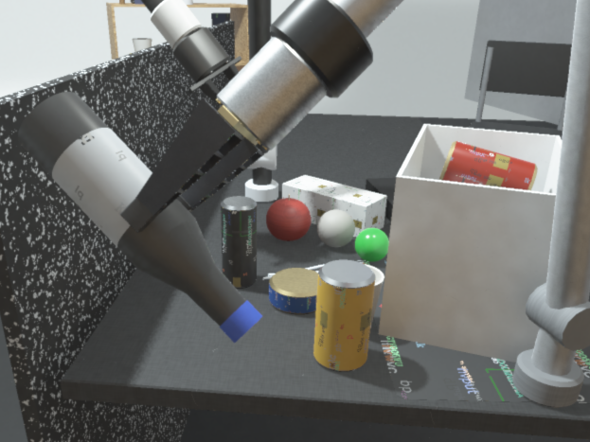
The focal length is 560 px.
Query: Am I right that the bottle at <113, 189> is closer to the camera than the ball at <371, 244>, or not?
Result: yes
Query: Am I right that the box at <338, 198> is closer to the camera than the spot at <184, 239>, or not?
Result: no
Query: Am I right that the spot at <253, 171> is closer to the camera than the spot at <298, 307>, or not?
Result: no
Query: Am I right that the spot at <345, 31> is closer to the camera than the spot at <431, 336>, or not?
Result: yes
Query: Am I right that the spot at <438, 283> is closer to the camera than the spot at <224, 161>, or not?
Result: no
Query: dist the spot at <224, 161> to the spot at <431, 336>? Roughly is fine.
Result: about 40 cm
